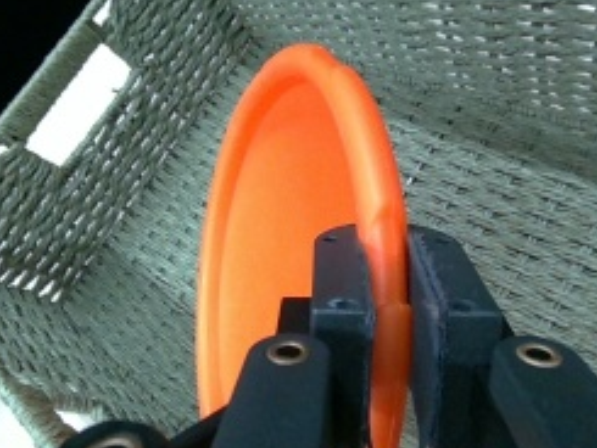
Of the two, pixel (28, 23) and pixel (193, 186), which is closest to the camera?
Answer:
Pixel (193, 186)
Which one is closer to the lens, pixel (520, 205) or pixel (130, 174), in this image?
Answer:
Pixel (520, 205)
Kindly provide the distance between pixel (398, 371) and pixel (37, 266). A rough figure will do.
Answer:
34 centimetres
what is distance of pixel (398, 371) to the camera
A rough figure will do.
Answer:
9 centimetres
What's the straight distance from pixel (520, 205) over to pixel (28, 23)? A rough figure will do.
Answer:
61 centimetres
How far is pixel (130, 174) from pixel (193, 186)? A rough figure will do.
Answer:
5 centimetres
